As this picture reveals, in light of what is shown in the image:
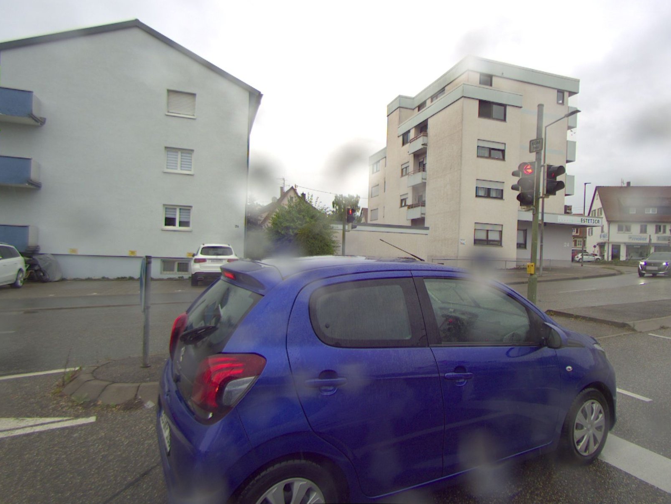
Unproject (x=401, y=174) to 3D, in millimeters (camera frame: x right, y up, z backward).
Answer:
(6154, 6886, -37715)

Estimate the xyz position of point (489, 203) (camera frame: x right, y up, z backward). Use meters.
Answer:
(11.22, 3.43, -29.56)

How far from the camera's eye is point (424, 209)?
33.5 metres

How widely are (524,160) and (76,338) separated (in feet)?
64.0

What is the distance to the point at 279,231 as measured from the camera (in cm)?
1783

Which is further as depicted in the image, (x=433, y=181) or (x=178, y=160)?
(x=433, y=181)

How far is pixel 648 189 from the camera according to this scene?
67537mm

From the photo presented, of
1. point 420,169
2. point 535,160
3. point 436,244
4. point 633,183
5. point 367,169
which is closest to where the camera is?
point 535,160

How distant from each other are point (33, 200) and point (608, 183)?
80.1m

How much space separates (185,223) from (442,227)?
18.0m

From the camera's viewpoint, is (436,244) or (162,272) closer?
(162,272)

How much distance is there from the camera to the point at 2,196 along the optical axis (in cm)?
1824

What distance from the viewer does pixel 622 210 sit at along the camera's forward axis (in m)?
65.5

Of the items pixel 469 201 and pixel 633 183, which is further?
pixel 633 183

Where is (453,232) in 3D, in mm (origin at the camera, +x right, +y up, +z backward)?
(8478, 1355, -29183)

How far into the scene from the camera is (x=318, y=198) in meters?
19.3

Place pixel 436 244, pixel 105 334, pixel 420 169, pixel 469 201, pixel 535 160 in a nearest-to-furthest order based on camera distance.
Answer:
pixel 535 160 → pixel 105 334 → pixel 469 201 → pixel 436 244 → pixel 420 169

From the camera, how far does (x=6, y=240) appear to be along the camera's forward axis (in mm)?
17269

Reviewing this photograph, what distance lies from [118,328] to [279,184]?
51615 mm

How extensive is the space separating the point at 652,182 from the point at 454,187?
60.6 m

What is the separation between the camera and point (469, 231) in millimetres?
29125

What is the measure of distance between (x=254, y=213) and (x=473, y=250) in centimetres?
4036

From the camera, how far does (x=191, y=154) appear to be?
803 inches
